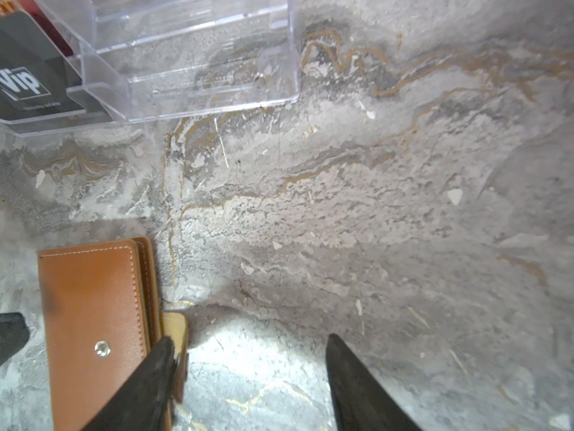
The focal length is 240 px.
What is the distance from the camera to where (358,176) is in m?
0.115

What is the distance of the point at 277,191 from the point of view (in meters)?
0.120

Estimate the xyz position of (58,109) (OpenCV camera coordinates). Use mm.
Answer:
(-136, -60, 122)

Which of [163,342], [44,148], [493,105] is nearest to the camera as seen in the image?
[163,342]

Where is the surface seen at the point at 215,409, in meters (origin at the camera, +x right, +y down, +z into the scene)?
(-0.039, 0.097, 0.125)

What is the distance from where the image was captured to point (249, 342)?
0.123 meters

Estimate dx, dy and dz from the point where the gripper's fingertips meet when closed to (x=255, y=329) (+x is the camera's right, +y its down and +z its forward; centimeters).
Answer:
(0.0, 0.5, 2.9)

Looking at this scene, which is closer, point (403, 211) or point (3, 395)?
point (403, 211)

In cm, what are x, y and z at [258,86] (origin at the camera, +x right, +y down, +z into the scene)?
(-1.5, -6.1, 11.9)

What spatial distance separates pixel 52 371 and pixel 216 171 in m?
0.149

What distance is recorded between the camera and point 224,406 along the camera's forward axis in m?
0.125

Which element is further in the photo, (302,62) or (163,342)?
(302,62)

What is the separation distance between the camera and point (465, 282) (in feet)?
0.365

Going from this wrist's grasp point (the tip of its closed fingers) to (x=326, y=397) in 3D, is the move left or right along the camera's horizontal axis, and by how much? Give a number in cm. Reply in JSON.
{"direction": "right", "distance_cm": 3.4}

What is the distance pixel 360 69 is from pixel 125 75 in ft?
0.428

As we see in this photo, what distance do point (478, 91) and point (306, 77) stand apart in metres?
0.069

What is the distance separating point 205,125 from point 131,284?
88mm

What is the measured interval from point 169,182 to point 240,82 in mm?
64

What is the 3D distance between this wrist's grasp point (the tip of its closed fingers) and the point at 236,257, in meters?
0.042

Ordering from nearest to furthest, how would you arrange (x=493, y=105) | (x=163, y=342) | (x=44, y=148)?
(x=163, y=342) < (x=493, y=105) < (x=44, y=148)

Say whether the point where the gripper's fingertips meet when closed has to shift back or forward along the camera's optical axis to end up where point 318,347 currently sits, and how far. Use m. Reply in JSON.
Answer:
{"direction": "forward", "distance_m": 0.025}

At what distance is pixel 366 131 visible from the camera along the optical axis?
0.114m

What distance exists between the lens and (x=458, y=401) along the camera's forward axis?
112mm

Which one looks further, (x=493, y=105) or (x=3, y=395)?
(x=3, y=395)

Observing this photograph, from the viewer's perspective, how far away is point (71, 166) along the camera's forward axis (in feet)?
0.447

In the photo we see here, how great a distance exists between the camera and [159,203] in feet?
0.421

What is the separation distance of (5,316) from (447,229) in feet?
0.681
